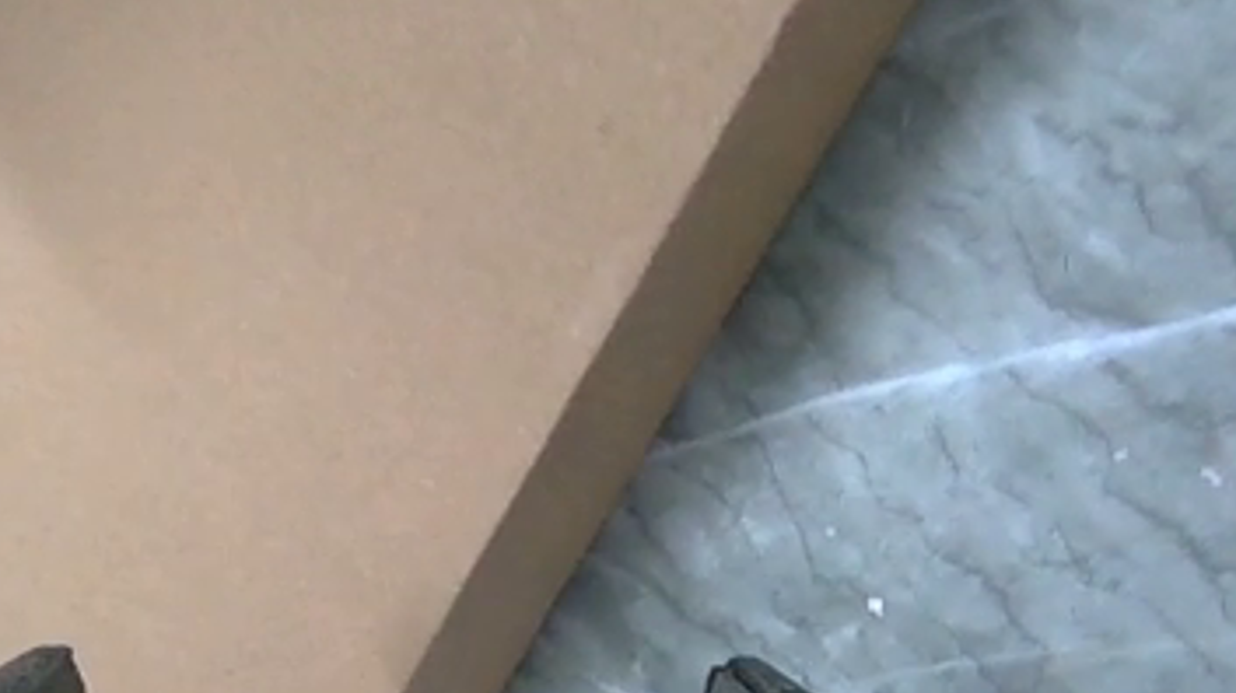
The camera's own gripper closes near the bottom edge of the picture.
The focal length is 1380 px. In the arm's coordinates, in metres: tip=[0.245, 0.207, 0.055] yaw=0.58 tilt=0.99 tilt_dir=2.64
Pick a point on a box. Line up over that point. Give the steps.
Box: at (386, 57)
Spot straight below the gripper: (624, 623)
Gap right in the image ≈ -0.015 m
Gap up in the image ≈ 0.071 m
Image right, in the arm's axes = (cos(yaw), sin(yaw)) = (cos(0.58), sin(0.58)) = (0.836, 0.548)
Image up, in the arm's axes = (-sin(yaw), cos(yaw)) = (-0.548, 0.836)
Move = gap right × image right + gap up × image up = -0.015 × (0.836, 0.548) + 0.071 × (-0.548, 0.836) = (-0.051, 0.051) m
Target = tip + move = (0.245, 0.207) + (-0.051, 0.051) = (0.194, 0.258) m
Distance to move = √((-0.051)² + 0.051²) = 0.072 m
Lined up before moving (within 0.02 m)? 0.072 ≥ 0.02, so no
